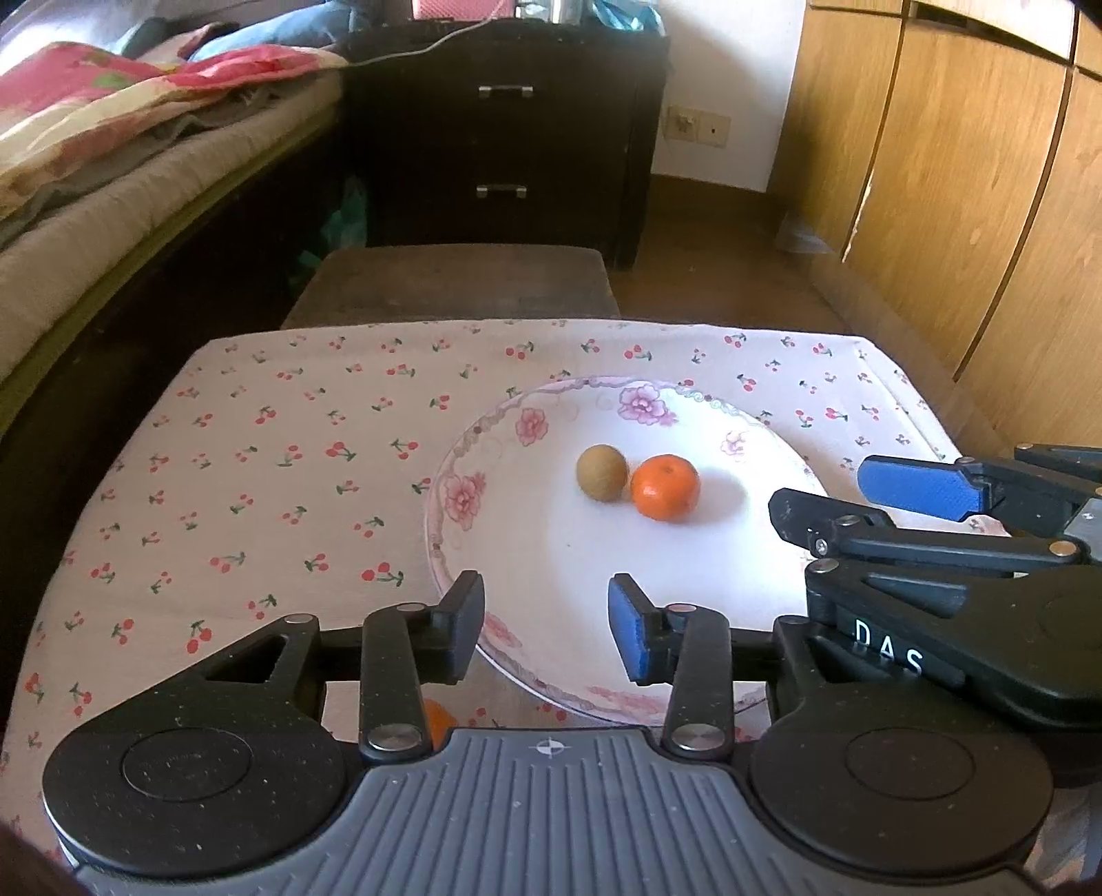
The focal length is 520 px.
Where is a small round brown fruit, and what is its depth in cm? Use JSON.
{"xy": [603, 468], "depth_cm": 23.9}
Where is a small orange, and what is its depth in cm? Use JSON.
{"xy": [663, 483], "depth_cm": 23.1}
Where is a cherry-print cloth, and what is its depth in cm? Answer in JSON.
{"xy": [269, 489], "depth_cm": 24.6}
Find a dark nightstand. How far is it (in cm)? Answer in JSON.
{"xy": [522, 131], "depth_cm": 77.3}
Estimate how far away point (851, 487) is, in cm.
27.4
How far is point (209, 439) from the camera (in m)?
0.267
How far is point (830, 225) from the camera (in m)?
0.953
